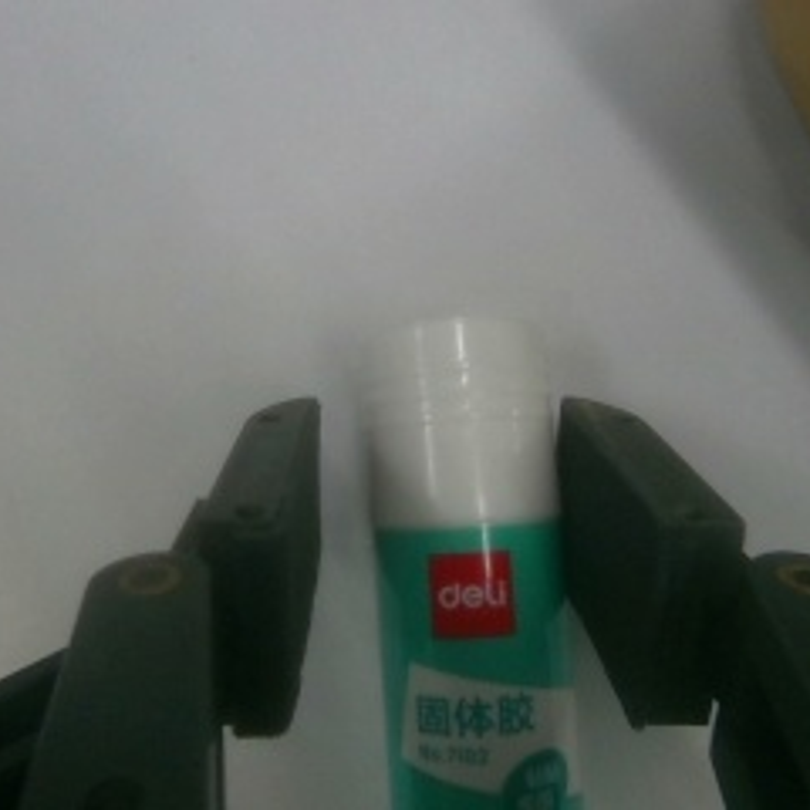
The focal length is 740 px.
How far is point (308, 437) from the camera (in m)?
0.09
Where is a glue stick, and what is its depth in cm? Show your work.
Position in the image: (457, 386)
Edges: (379, 573), (558, 560)
Size in the image = √((558 - 379)² + (573 - 560)²) = 179 px
Actual size ≈ 2.3 cm
Distance = focal length × actual size / size in the image = 740 × 2.3 / 179 = 9.5 cm
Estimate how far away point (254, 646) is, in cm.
7.0
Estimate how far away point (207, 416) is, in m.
0.12
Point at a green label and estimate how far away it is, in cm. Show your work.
Position in the image: (470, 582)
Edges: (388, 674), (570, 665)
Size in the image = √((570 - 388)² + (674 - 665)²) = 182 px
Actual size ≈ 2.3 cm
Distance = focal length × actual size / size in the image = 740 × 2.3 / 182 = 9.4 cm
